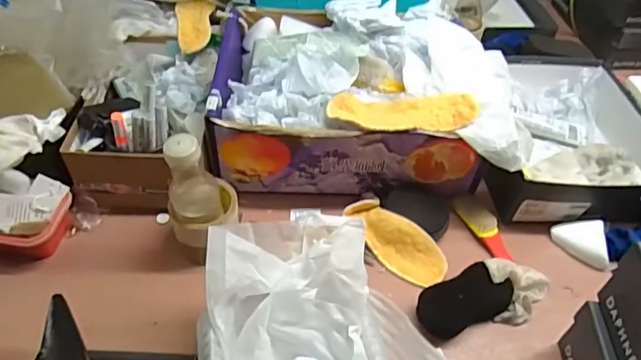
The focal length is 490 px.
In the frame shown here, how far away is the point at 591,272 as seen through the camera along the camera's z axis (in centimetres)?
67.2

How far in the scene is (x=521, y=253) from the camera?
715 millimetres

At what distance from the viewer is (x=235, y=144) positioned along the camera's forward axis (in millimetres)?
674

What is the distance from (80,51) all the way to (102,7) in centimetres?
7.9

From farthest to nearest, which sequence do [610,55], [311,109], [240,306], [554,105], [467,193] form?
[610,55], [554,105], [467,193], [311,109], [240,306]

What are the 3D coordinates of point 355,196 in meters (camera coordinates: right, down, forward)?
(0.053, 0.025, 0.757)

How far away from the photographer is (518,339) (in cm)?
62.0

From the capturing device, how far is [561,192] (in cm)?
71.8

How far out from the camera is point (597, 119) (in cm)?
88.1

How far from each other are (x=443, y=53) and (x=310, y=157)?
0.804 feet

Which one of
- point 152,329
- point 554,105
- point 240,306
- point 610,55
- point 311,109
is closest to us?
point 240,306

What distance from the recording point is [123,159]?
2.297 feet

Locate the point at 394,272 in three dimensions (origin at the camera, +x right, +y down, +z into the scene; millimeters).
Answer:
(101, 126, 678)

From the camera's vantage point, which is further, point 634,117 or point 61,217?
point 634,117

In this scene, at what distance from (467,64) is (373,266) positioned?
0.314 m

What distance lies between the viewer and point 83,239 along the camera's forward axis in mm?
691

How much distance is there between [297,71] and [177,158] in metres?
0.249

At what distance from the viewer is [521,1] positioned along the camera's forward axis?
1.118 meters

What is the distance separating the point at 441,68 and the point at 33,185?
0.577 meters

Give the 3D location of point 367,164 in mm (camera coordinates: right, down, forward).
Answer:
(68, -22, 707)

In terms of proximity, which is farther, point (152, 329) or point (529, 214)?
point (529, 214)

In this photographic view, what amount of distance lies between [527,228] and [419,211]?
17.0 centimetres

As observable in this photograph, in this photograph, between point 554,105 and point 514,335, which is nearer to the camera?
point 514,335
